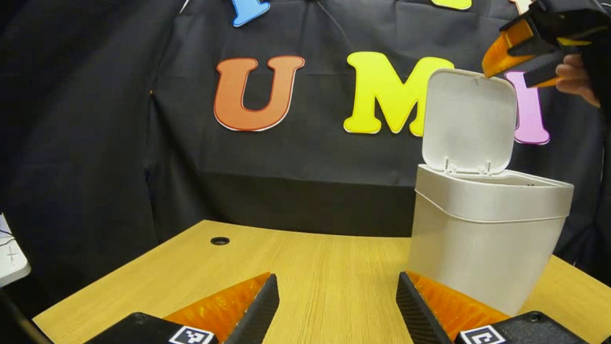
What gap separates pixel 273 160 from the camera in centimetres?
76.5

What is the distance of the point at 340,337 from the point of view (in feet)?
0.943

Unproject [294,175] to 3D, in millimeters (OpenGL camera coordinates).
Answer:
(-32, -13, -756)

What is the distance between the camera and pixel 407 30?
0.697m

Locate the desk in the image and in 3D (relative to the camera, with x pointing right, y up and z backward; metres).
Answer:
(330, 279), at (0.043, -0.244, -0.458)

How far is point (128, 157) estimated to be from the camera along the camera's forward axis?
0.696 meters

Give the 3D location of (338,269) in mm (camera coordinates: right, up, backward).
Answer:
(66, -237, -498)

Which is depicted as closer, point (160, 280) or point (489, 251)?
point (489, 251)

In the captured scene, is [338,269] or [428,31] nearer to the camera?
[338,269]

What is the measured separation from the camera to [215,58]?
782 mm

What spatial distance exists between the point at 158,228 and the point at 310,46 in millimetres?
928

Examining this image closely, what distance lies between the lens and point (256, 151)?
771 mm

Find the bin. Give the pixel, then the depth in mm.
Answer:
(487, 233), 212 mm

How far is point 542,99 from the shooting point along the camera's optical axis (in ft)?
1.821

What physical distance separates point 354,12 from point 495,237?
2.954 feet

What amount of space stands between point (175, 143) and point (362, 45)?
0.736m

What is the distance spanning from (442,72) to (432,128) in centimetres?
11.5

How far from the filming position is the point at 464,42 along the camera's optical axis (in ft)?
2.198

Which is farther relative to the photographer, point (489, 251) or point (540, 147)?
point (540, 147)
